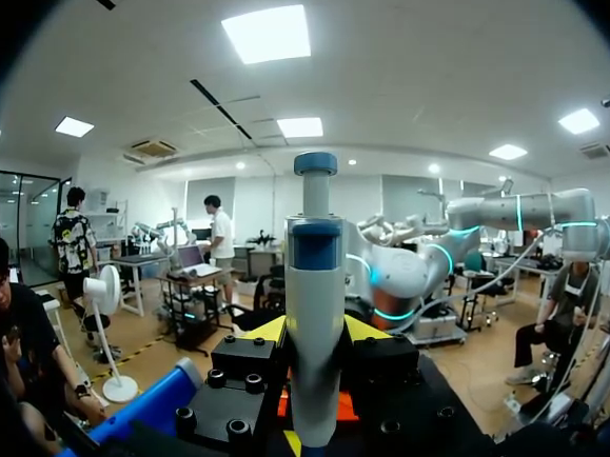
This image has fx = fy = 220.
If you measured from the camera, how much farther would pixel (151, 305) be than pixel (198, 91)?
81 centimetres, approximately.
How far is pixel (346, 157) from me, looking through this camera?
404 centimetres, roughly.
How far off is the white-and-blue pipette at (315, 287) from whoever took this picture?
Its depth is about 9 centimetres.
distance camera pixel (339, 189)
Somewhere near 518 centimetres.
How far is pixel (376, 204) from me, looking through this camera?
It's roughly 511 centimetres from the lens.
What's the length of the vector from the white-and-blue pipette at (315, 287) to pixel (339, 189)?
I'd say 525 centimetres.
